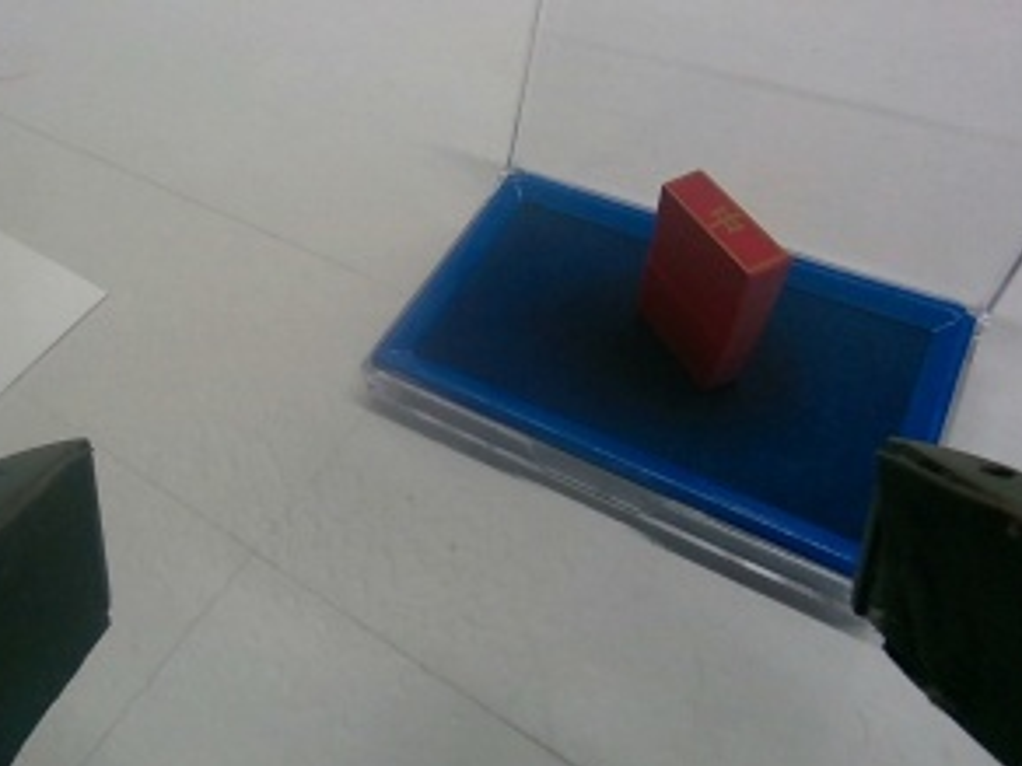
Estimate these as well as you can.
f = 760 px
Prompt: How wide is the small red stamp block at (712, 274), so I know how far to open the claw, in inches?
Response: 1.3 inches

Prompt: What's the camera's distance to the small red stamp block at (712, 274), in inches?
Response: 6.7 inches

